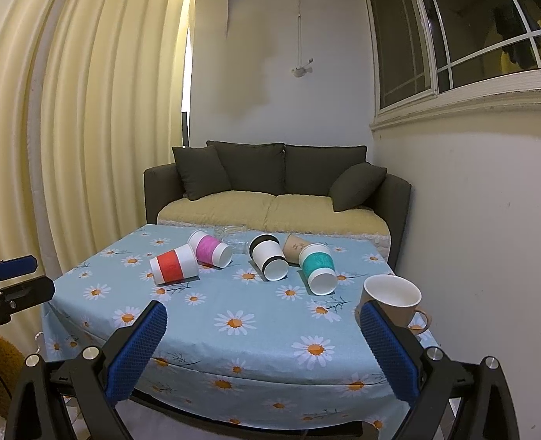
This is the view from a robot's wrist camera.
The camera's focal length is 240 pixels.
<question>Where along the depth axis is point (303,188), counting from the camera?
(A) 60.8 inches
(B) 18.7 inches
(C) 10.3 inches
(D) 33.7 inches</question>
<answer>A</answer>
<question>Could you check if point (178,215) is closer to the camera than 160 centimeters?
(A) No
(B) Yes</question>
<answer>B</answer>
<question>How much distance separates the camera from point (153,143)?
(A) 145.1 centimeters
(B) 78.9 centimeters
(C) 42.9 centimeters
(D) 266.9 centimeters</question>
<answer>A</answer>
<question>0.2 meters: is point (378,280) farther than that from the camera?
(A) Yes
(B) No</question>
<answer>A</answer>
